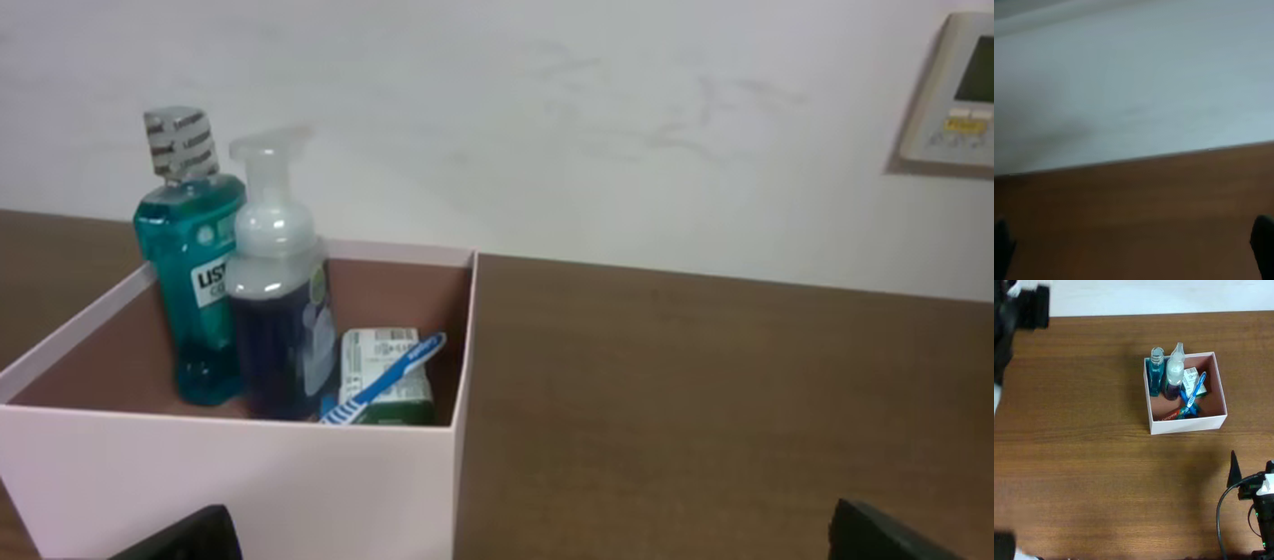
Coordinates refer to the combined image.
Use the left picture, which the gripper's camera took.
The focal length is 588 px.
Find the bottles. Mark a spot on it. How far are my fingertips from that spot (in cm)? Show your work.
Where the fingertips would meet: pixel (518, 539), depth ≈ 9.5 cm
Bottles: pixel (192, 273), depth ≈ 32.9 cm
Forward = object depth − fingertip depth = 32.9 − 9.5 = 23.4 cm
Right of the fingertips ≈ -18.5 cm
Down from the fingertips ≈ -6.3 cm
Straight-line distance = √(forward² + right² + down²) = √(23.4² + (-18.5)² + (-6.3)²) = 30.5 cm
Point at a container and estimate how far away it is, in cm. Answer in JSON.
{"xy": [237, 479], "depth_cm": 24.5}
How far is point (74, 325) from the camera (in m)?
0.278
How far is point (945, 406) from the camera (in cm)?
44.6
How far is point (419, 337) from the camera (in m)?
0.432
